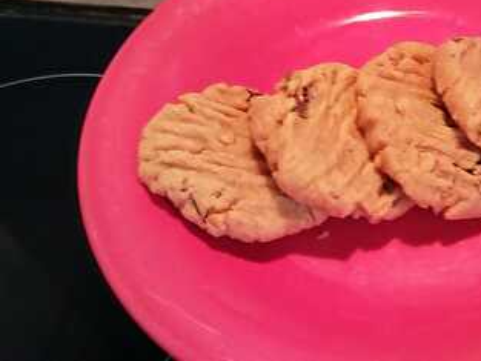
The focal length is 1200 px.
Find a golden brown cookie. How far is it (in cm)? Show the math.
Location: (217, 168)
Opposite edges: (160, 111), (283, 235)
Size in the image = √((283 − 160)² + (235 − 111)²) = 175 px
Physical size ≈ 6.1 cm
Depth = focal length × physical size / size in the image = 1200 × 6.1 / 175 = 41.8 cm
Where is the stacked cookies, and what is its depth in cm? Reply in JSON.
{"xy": [374, 140], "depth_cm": 40.9}
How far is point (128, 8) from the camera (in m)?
0.528
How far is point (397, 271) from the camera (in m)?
0.427
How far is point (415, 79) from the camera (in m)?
0.432
